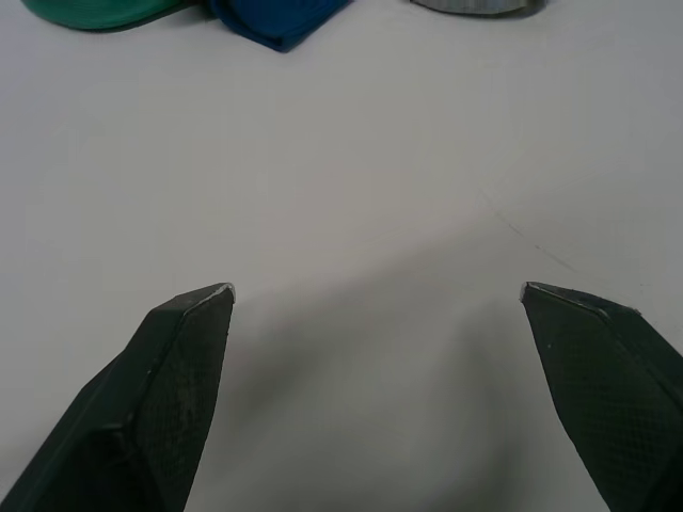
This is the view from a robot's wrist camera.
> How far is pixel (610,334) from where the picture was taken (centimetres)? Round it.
7 cm
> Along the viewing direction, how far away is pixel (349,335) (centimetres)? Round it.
12 cm
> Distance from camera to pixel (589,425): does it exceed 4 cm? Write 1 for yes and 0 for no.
1
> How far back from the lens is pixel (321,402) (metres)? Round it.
0.11 m
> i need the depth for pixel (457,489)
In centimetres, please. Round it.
10 cm
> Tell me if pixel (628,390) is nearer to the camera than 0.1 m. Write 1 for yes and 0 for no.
1
